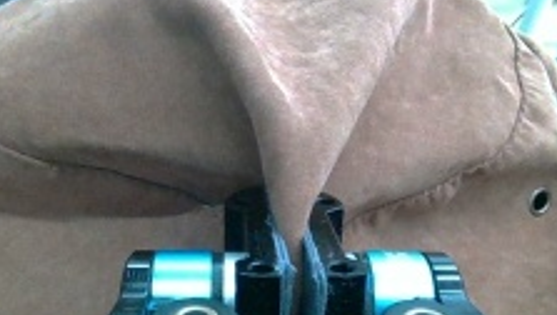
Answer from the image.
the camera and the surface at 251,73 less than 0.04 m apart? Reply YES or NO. NO
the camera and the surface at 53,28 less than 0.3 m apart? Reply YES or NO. YES
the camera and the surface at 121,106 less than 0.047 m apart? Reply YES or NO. NO
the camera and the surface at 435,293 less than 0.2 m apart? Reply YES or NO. YES
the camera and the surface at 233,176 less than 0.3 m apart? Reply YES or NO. YES
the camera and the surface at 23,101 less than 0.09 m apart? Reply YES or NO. NO
